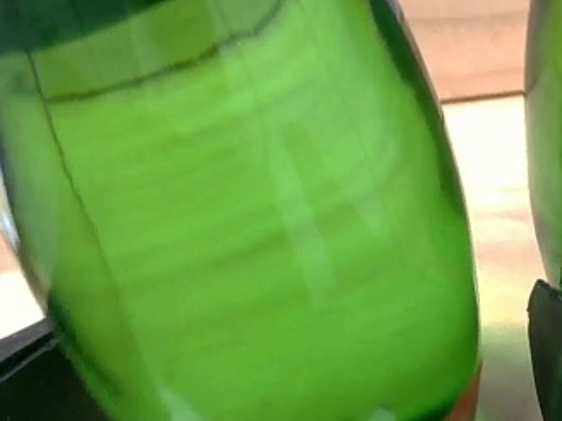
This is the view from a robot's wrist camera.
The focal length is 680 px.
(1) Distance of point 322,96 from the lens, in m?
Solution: Approx. 0.078 metres.
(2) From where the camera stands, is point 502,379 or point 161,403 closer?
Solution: Point 161,403.
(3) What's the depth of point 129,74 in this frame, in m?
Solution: Approx. 0.071 metres.
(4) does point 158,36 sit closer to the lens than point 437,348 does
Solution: Yes.
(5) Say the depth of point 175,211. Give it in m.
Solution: Approx. 0.077 metres.
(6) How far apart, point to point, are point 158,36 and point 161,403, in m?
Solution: Approx. 0.048 metres.
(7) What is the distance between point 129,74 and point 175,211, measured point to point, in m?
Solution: Approx. 0.016 metres.
